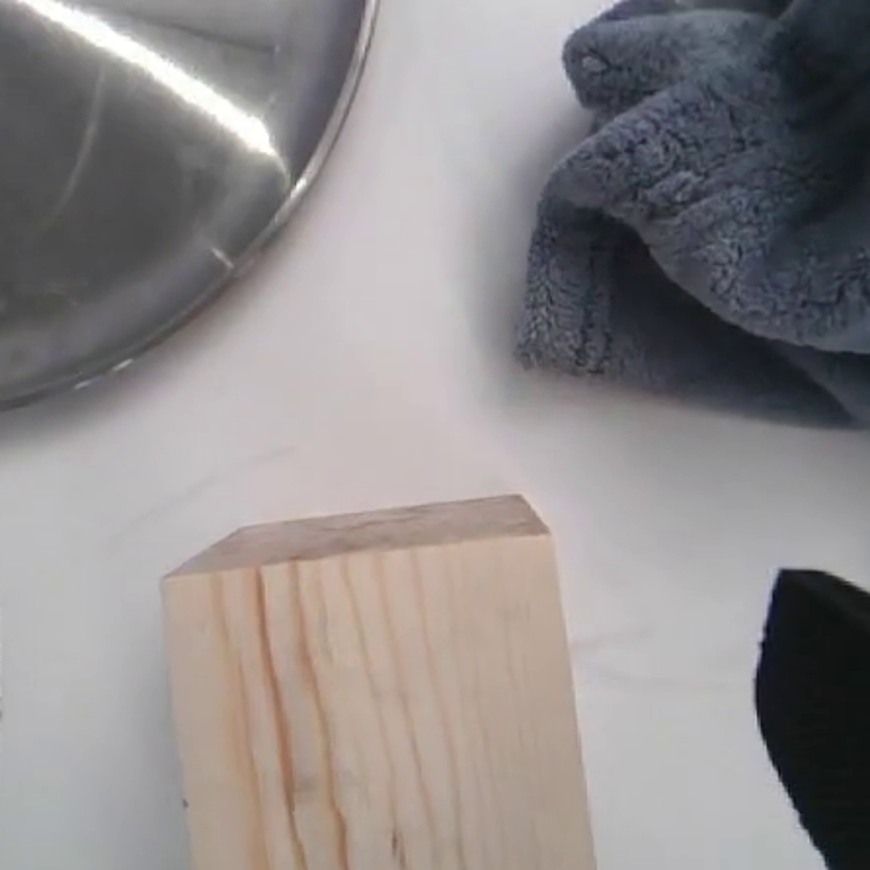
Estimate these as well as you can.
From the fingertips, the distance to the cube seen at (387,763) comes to 7.2 centimeters.
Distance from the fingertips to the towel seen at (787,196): 13.4 centimeters.
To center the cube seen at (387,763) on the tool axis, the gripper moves 0.1 centimeters to the right and 5.3 centimeters down.
